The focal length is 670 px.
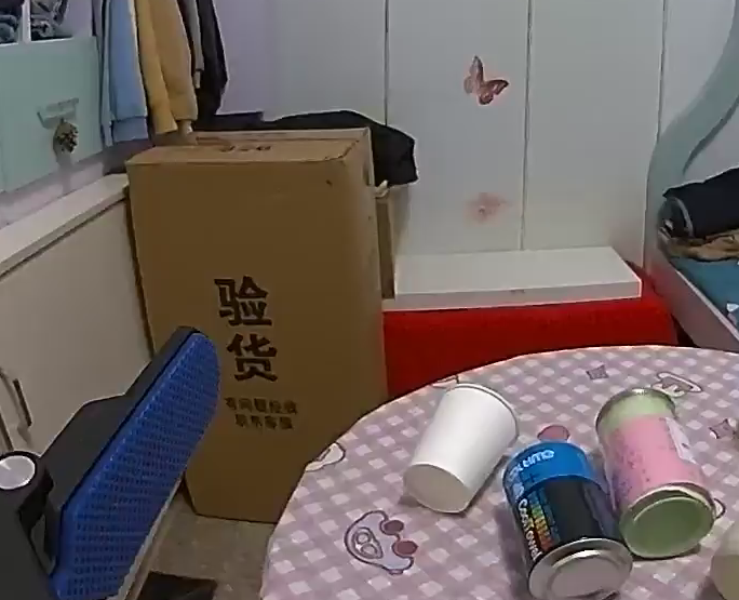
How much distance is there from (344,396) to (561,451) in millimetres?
889

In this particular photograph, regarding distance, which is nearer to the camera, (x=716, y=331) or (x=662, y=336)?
(x=716, y=331)

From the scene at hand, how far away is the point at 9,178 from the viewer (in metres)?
0.97

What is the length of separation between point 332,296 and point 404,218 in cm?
72.1

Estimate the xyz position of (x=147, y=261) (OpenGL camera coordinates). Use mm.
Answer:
(-428, 58, -1233)

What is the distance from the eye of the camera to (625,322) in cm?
154.9

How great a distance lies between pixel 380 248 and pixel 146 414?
1.50 meters

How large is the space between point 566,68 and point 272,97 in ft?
2.72

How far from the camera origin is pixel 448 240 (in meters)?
1.91

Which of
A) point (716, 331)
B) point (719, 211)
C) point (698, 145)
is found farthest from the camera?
point (698, 145)

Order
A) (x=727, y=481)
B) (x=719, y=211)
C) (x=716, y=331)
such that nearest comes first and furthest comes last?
(x=727, y=481) < (x=716, y=331) < (x=719, y=211)

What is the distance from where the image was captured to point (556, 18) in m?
1.64

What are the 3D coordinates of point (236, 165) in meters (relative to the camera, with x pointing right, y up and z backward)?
(-0.236, 0.225, -1.129)

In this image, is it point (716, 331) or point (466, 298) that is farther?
point (466, 298)

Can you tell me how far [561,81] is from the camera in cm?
170.7

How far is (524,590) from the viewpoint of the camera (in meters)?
0.40

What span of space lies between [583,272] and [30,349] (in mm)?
1337

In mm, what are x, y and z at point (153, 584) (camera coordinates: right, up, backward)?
(-464, -613, -1260)

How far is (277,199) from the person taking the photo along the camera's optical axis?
114.9 centimetres

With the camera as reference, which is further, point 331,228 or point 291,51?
point 291,51

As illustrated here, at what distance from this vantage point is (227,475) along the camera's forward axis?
1.41 meters

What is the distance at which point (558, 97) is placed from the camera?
1.73m

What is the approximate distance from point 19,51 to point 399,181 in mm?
998
